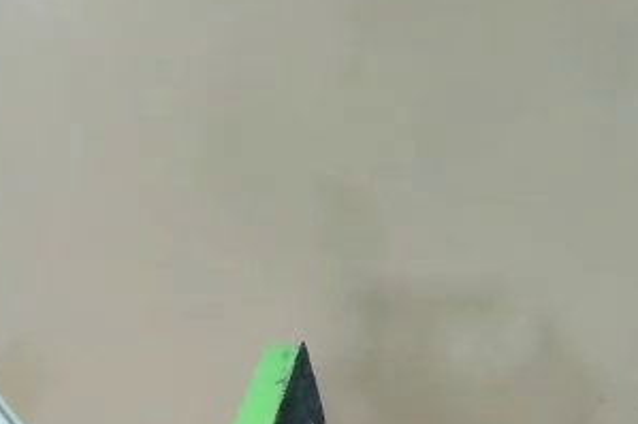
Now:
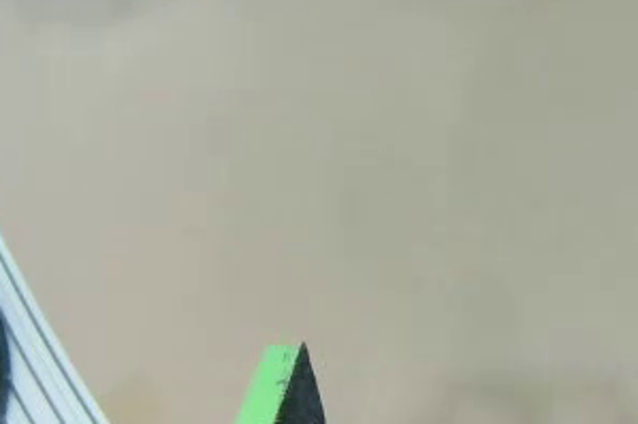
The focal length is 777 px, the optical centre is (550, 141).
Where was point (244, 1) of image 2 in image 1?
out of view
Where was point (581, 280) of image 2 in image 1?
[463, 206]
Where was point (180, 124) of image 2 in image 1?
[41, 73]
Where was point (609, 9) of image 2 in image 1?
out of view
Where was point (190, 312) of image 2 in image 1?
[67, 271]
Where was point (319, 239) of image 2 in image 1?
[190, 182]
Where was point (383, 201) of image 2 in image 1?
[253, 137]
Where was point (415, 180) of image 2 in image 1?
[285, 112]
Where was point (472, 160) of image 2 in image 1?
[343, 88]
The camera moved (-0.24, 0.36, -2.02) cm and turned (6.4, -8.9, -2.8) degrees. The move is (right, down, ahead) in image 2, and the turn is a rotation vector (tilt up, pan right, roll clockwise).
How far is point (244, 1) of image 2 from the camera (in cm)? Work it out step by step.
Match in image 1: out of view, so can't triangulate
Depth ≈ 55.6 cm
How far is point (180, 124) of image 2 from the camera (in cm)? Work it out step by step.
Match in image 1: (41, 73)
Lens distortion: too large to triangulate
Depth ≈ 51.9 cm
